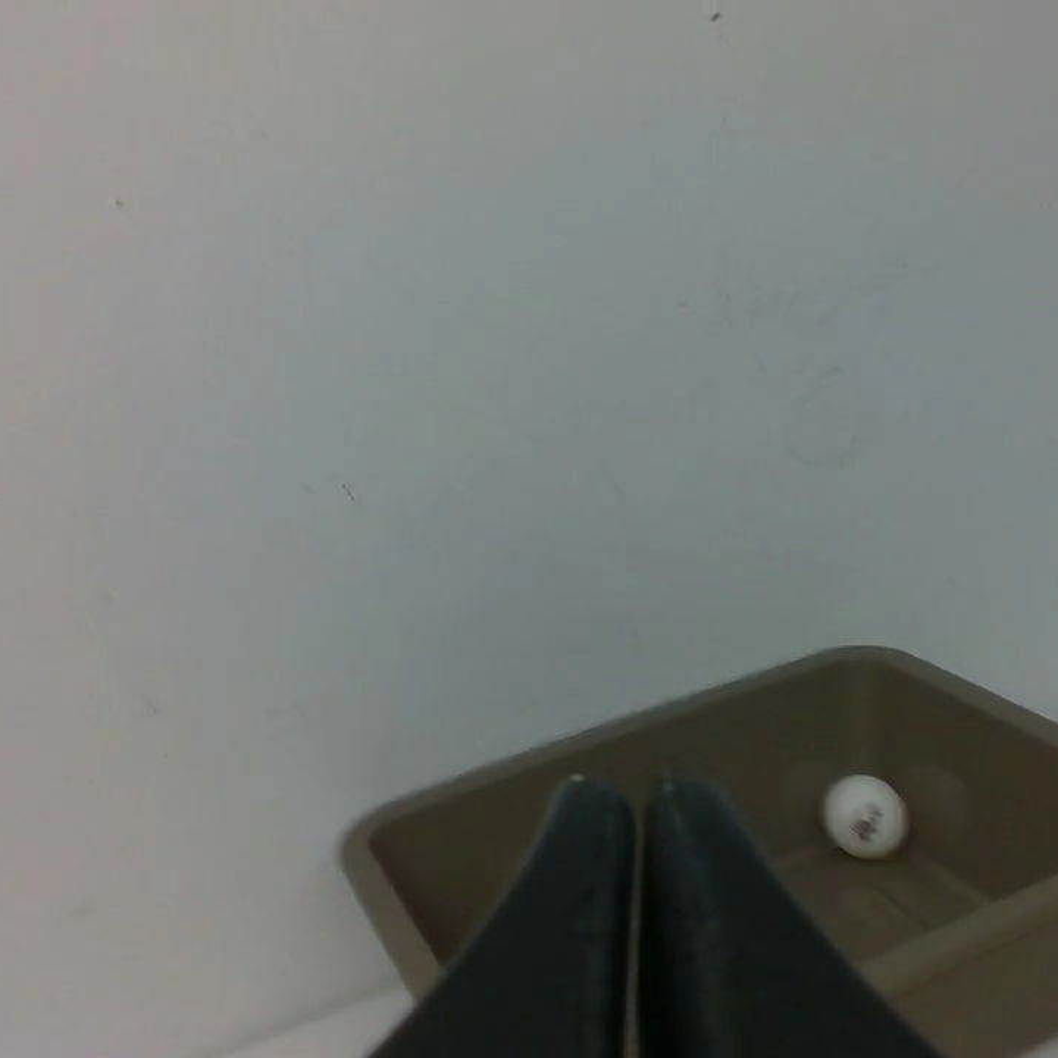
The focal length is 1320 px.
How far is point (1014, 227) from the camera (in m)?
0.596
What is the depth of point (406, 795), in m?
0.543
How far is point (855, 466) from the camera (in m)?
0.600
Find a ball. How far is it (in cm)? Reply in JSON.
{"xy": [867, 817], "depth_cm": 58.9}
